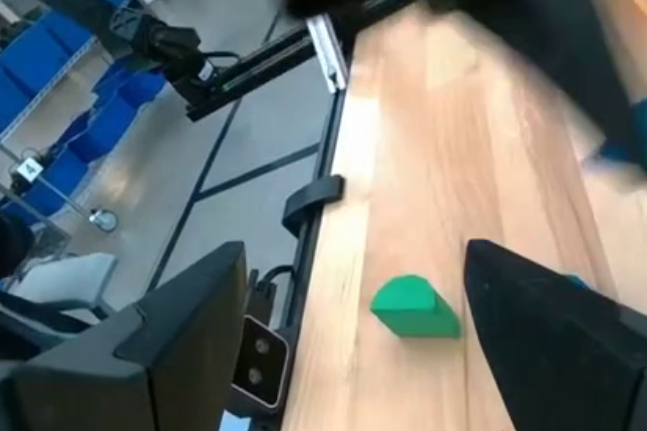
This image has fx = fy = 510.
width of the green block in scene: 0.040 meters
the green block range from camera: 0.252 meters
